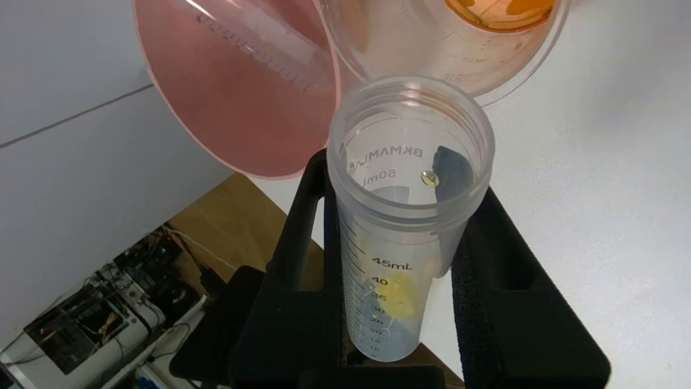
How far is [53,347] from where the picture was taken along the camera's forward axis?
2.22m

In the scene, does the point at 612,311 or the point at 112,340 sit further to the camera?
the point at 112,340

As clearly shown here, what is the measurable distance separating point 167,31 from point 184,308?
8.135 feet

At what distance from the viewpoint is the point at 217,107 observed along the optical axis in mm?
294

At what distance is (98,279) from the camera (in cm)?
240.1

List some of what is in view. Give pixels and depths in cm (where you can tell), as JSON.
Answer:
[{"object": "pink bowl", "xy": [234, 119], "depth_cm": 29.5}, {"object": "clear empty tube", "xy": [249, 34]}]

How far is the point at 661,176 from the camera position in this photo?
214 mm

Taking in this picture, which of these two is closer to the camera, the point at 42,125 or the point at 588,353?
the point at 588,353

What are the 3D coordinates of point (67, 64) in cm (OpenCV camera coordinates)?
(-21.7, -10.2, 33.0)

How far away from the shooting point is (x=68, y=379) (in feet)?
7.16

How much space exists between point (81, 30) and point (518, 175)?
330 mm

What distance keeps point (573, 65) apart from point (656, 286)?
14.4cm

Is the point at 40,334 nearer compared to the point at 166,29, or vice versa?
the point at 166,29

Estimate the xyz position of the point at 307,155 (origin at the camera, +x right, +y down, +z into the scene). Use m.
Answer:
(-0.024, -0.024, 0.262)

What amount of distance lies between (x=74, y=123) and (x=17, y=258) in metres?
0.20

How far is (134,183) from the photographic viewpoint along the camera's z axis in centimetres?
56.3

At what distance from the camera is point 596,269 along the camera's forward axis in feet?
0.86

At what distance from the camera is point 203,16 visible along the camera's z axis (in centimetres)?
24.7
